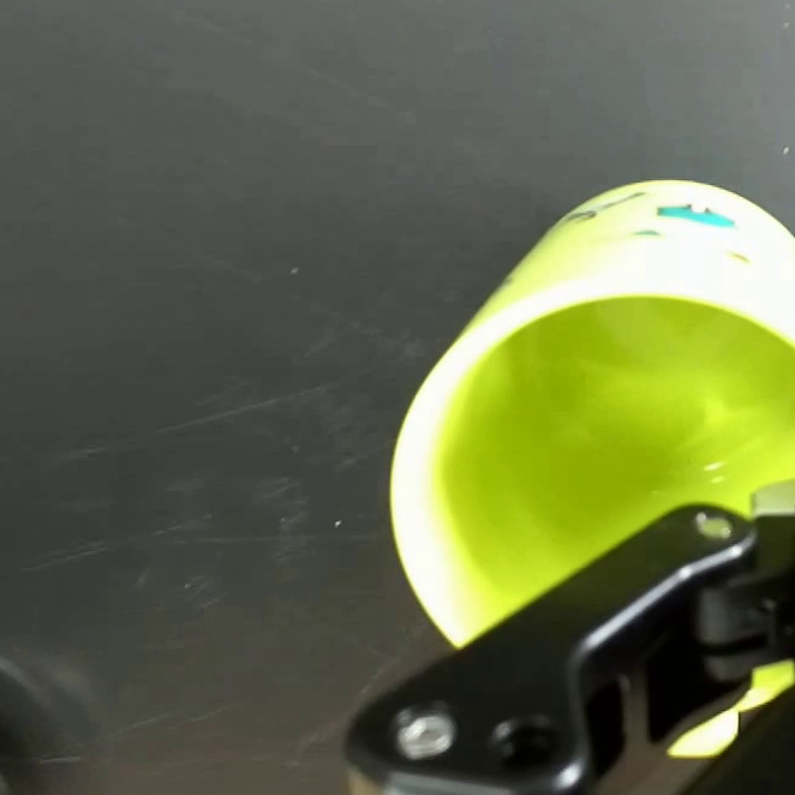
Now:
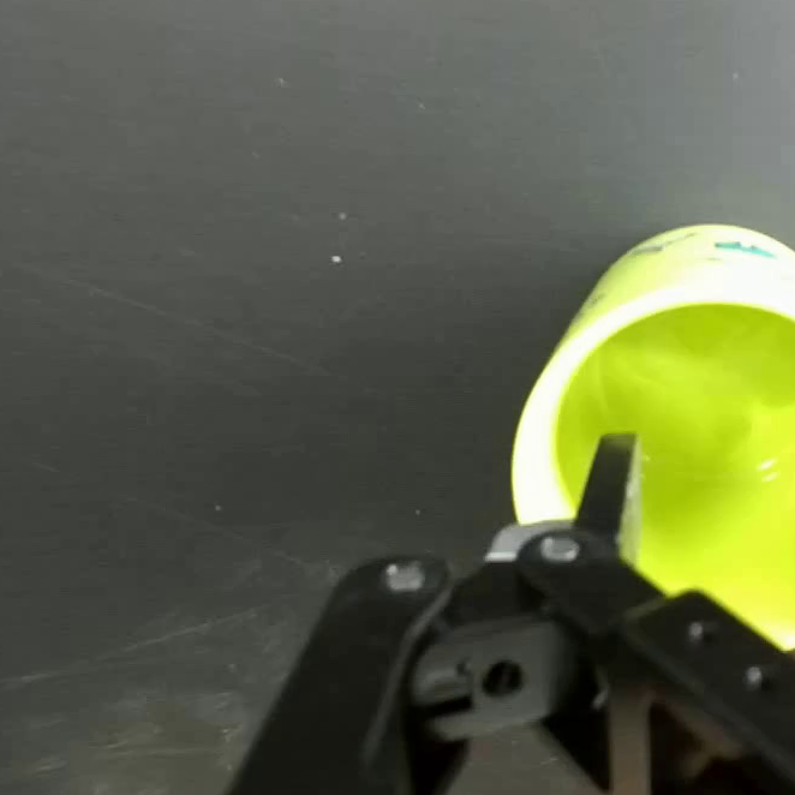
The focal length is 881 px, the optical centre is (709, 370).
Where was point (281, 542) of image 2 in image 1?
[359, 313]
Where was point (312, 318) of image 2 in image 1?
[411, 63]
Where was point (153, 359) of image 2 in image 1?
[236, 100]
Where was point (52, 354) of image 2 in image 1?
[127, 88]
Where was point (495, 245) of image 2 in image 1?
out of view
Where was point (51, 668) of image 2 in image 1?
[103, 443]
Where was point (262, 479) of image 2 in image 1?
[344, 242]
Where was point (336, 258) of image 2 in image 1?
out of view
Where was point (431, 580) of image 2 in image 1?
on the gripper
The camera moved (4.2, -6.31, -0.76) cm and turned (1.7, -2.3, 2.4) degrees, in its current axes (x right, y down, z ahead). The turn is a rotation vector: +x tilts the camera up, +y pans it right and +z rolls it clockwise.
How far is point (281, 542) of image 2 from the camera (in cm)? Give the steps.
Match in image 1: (359, 313)
Lens distortion: small
Without the rotation = (359, 313) rotated by (-1.7, 2.3, -2.4) degrees = (398, 354)
Disparity in y = 354 - 542 = -188 px
Pixels from centre = 354 - 370 = -16 px
Depth = (focal length * move down - pixels from centre * move ahead) / disparity = (881 * (-6.31) - (-16) * (-0.76)) / (-188) = (-5559.11 - 12.16) / (-188) = -5571.27 / (-188) = 29.6 cm
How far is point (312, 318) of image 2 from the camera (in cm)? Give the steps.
Match in image 1: (411, 63)
Lens distortion: small
Without the rotation = (411, 63) rotated by (-1.7, 2.3, -2.4) degrees = (441, 107)
Disparity in y = 107 - 318 = -211 px
Pixels from centre = 107 - 370 = -263 px
Depth = (focal length * move down - pixels from centre * move ahead) / disparity = (881 * (-6.31) - (-263) * (-0.76)) / (-211) = (-5559.11 - 199.88) / (-211) = -5758.99 / (-211) = 27.3 cm
